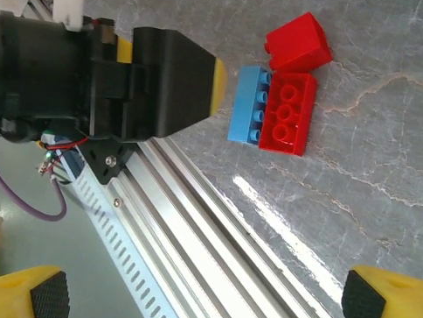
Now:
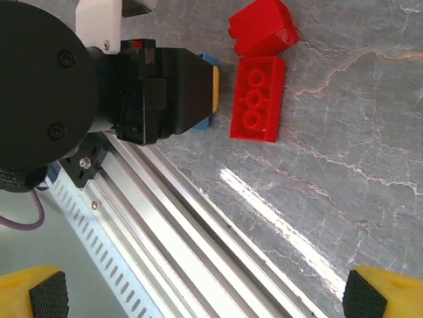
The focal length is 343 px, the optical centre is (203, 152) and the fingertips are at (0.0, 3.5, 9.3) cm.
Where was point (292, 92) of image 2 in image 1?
[322, 109]
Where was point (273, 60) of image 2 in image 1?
[306, 77]
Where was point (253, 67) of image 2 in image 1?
[286, 82]
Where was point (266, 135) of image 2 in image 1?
[294, 148]
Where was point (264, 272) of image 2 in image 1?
[280, 281]
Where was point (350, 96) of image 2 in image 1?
[378, 118]
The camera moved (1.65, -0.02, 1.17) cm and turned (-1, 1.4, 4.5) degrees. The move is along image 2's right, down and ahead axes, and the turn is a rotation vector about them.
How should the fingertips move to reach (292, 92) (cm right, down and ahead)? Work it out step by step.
In image 1: (322, 109)
Lens distortion: small
Corrected for the turn = (322, 109) rotated by (1, -1.4, -4.5) degrees = (309, 94)
Parallax in x = 309 - 292 = 17 px
Pixels from centre = 309 - 203 = 106 px
Depth = (focal length * move right - pixels from centre * move ahead) / parallax = (343 * 1.65 - 106 * 1.17) / 17 = (565.95 - 124.02) / 17 = 441.93 / 17 = 26.0 cm
Right of the camera = (x - centre x) * depth / focal length = (292 - 203) * 26.0 / 343 = 6.7 cm
Down from the camera = (y - centre y) * depth / focal length = (92 - 152) * 26.0 / 343 = -4.5 cm
Offset = (right, down, depth) - fingertips = (6.7, -4.5, 26.0) - (0.0, 3.5, 9.3) = (6.7, -8.0, 16.7) cm
Between the fingers? no
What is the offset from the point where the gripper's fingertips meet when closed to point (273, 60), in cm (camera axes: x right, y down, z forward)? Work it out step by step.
In image 1: (306, 77)
Lens distortion: small
Corrected for the turn = (306, 77) rotated by (1, -1.4, -4.5) degrees = (291, 64)
Parallax in x = 291 - 273 = 18 px
Pixels from centre = 291 - 203 = 88 px
Depth = (focal length * move right - pixels from centre * move ahead) / parallax = (343 * 1.65 - 88 * 1.17) / 18 = (565.95 - 102.96) / 18 = 462.99 / 18 = 25.7 cm
Right of the camera = (x - centre x) * depth / focal length = (273 - 203) * 25.7 / 343 = 5.2 cm
Down from the camera = (y - centre y) * depth / focal length = (60 - 152) * 25.7 / 343 = -6.9 cm
Offset = (right, down, depth) - fingertips = (5.2, -6.9, 25.7) - (0.0, 3.5, 9.3) = (5.2, -10.4, 16.4) cm
Between the fingers? no
